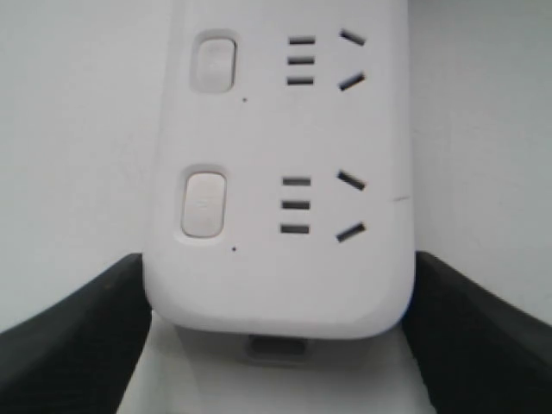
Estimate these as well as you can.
In the photo, the switch at x=205, y=189 is found to the left of the gripper.
The camera depth at the switch at x=205, y=189 is 112 millimeters.
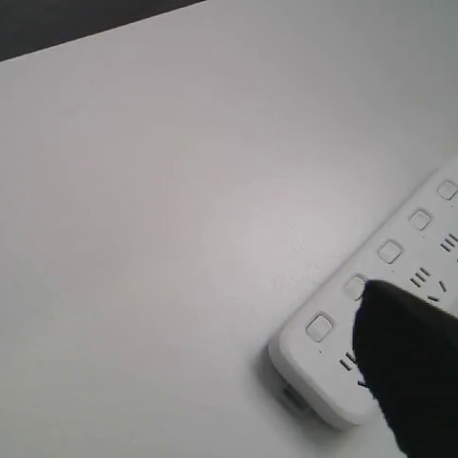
In the photo, the switch at x=320, y=327 is found to the right of the gripper.
The camera depth at the power strip is 358 millimeters.
